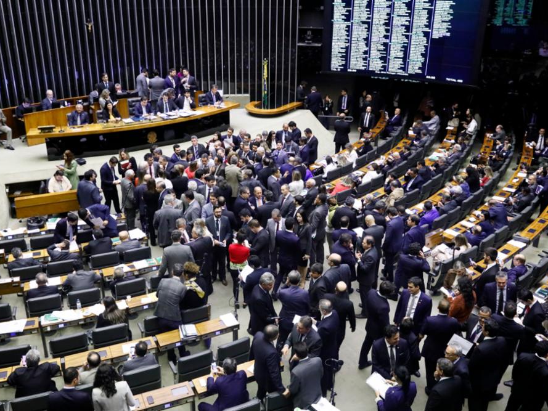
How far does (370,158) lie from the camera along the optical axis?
14755mm

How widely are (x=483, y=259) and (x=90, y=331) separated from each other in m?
6.44

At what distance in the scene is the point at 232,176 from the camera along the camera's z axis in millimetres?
11002

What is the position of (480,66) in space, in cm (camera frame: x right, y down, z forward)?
(575, -386, 1594)

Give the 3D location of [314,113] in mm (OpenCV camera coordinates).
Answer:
(1326, -3045, 18933)

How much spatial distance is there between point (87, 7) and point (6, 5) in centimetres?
223

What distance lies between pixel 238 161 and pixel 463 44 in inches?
321

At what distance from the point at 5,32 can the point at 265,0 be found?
8.20m

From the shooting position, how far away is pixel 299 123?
1813 centimetres

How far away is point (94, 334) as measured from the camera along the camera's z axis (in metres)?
7.21

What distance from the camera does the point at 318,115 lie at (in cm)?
1908

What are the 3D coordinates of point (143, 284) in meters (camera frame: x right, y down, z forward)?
(-1.96, 1.18, 8.52)

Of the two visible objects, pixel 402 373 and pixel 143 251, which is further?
pixel 143 251

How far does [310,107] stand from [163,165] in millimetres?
8389

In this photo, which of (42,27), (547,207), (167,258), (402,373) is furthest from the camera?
(42,27)

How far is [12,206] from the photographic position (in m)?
12.9

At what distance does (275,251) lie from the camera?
9.34m

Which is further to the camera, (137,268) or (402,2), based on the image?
(402,2)

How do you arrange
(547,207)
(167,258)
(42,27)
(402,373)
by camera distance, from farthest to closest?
1. (42,27)
2. (547,207)
3. (167,258)
4. (402,373)

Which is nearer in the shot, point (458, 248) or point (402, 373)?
point (402, 373)

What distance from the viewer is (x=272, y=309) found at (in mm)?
7262

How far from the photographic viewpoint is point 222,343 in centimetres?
835

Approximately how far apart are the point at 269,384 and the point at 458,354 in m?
2.07
